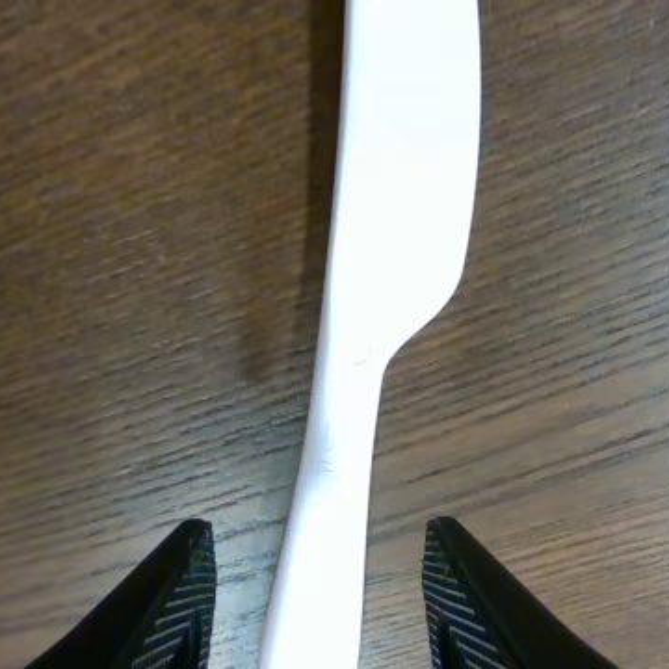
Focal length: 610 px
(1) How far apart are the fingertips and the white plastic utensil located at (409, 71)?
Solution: Measured at the fingertips, my distance to the white plastic utensil located at (409, 71) is 2.9 in.
